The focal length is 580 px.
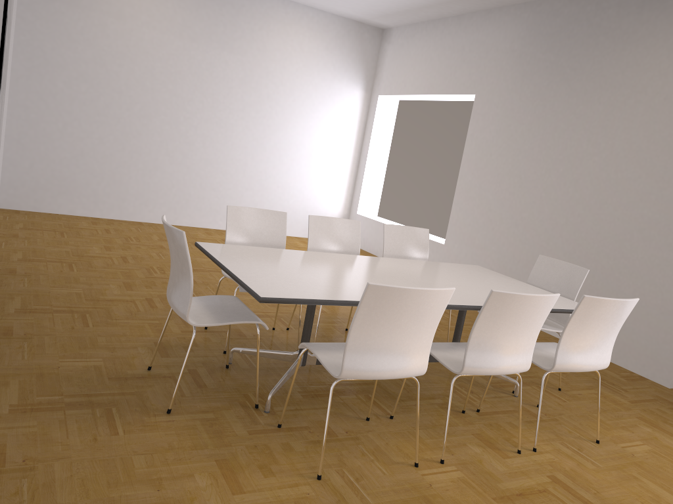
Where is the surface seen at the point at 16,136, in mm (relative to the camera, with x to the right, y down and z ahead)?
(-4020, -1302, 7312)

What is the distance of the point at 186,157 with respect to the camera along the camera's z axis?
27.4 ft

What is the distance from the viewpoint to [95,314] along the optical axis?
4.18 m

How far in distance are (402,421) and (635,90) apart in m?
3.96

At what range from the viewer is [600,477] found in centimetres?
309

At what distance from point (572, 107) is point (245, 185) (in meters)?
4.78

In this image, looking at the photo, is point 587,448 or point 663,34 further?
point 663,34

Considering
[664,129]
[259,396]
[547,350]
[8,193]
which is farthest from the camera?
[8,193]

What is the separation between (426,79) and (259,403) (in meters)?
6.13

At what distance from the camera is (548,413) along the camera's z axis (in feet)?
12.7

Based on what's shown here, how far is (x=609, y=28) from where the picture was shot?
568cm

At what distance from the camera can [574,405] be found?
408cm

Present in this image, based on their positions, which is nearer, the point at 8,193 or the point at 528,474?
the point at 528,474

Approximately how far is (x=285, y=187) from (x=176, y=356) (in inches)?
224

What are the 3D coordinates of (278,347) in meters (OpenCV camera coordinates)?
(-0.41, 0.77, 4.18)

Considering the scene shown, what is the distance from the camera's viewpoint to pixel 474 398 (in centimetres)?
388

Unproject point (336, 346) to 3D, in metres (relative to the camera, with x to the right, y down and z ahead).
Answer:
(0.00, 0.54, 2.95)

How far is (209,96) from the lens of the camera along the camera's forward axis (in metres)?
8.31

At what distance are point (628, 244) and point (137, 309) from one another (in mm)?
4300

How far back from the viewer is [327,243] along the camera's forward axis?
4.61 m

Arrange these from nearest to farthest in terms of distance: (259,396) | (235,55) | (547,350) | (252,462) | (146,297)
(252,462) < (259,396) < (547,350) < (146,297) < (235,55)

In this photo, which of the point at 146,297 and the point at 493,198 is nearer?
the point at 146,297

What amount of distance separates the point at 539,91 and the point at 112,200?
222 inches
